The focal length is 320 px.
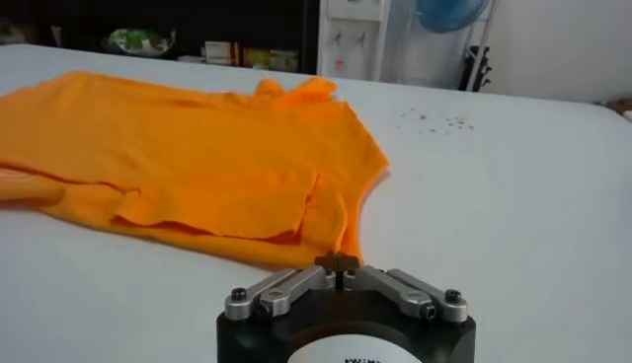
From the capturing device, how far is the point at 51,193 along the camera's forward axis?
0.946 ft

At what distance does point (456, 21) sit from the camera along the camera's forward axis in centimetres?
132.0

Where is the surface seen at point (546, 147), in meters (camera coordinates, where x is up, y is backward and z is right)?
(0.048, -0.434, 0.307)

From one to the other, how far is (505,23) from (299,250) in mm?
1918

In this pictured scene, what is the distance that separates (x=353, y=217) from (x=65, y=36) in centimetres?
239.2

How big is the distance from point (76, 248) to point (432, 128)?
1.407ft

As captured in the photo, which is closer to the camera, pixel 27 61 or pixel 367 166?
pixel 367 166

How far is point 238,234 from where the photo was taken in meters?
0.267

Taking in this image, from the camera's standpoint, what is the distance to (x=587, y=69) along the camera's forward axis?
1.730m

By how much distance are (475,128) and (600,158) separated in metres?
0.155

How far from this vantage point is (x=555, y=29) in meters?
1.647

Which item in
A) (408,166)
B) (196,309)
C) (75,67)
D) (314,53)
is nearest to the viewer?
(196,309)

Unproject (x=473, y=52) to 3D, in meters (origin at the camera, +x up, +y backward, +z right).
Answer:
(0.668, -1.648, 0.789)

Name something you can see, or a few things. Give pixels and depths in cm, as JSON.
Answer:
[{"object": "shirt", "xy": [197, 158], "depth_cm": 36.0}]

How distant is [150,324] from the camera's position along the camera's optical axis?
200mm

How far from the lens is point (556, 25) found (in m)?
1.638

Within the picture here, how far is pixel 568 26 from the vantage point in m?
1.633

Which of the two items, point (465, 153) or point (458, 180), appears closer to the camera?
point (458, 180)
